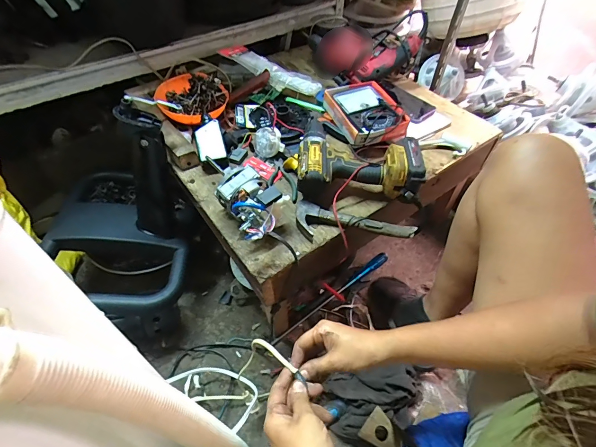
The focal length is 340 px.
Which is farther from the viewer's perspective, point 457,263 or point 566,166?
point 457,263

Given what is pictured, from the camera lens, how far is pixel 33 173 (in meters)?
0.886

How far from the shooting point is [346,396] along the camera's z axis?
673 mm

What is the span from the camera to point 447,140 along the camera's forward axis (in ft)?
2.387

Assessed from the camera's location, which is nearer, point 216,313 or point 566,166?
point 566,166

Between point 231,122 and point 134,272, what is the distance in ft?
1.409

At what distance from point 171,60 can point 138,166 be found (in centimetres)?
29.6

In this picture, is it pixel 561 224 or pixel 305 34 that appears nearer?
pixel 561 224

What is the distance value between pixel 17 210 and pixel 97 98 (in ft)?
1.138

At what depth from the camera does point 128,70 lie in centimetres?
78.9

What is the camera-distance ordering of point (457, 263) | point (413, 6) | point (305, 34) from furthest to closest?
1. point (413, 6)
2. point (305, 34)
3. point (457, 263)

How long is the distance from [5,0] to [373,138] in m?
0.856

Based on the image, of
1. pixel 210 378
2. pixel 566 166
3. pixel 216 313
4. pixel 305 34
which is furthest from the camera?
pixel 305 34

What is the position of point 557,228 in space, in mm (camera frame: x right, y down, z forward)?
(324, 6, 428)

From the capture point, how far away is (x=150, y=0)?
0.744 meters

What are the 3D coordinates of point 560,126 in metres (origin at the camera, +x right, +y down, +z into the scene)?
(0.676, -0.249, 0.883)

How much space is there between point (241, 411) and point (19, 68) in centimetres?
84.6

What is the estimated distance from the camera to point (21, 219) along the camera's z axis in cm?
72.4

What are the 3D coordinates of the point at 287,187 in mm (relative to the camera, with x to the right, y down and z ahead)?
(-21, -69, 663)

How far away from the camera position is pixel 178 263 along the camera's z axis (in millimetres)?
740

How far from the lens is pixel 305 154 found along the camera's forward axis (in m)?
0.599

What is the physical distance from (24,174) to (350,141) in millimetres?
823

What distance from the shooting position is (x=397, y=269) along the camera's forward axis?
922 mm
